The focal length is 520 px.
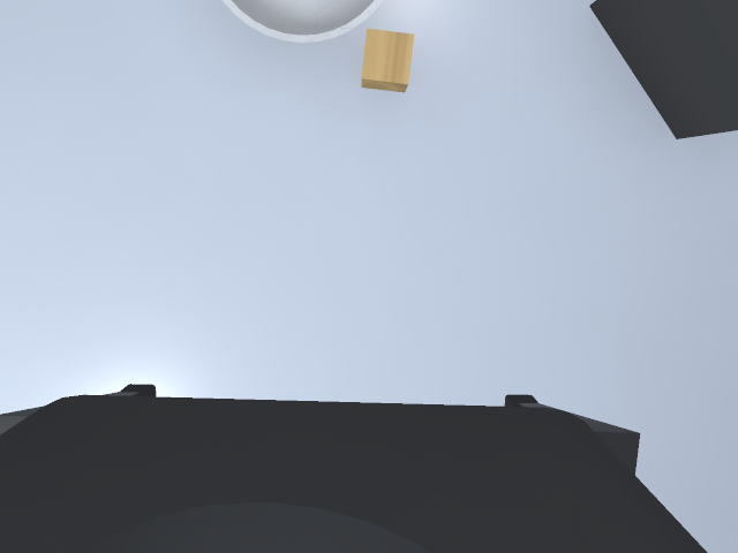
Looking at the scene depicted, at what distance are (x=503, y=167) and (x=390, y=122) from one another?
0.06 metres

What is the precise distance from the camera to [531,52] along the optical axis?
0.25 metres

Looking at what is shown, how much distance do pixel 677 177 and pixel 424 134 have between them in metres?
0.13

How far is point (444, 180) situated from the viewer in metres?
0.26

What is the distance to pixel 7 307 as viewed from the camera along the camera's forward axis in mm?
269

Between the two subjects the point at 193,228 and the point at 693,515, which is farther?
the point at 693,515

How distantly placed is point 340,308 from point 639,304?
0.513 feet

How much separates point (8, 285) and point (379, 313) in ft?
0.63

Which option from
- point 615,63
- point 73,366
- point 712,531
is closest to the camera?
point 615,63

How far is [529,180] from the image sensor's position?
261 millimetres

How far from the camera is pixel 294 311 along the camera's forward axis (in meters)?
0.27

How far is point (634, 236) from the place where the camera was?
26.6 cm

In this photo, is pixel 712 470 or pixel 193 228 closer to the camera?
pixel 193 228

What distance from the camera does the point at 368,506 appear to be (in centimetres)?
7.2

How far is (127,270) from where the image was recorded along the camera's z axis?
26.6cm

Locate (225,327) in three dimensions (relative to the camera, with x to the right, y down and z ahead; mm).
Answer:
(-75, 27, 272)

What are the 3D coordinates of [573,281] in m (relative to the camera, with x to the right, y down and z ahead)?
(0.106, 0.003, 0.270)
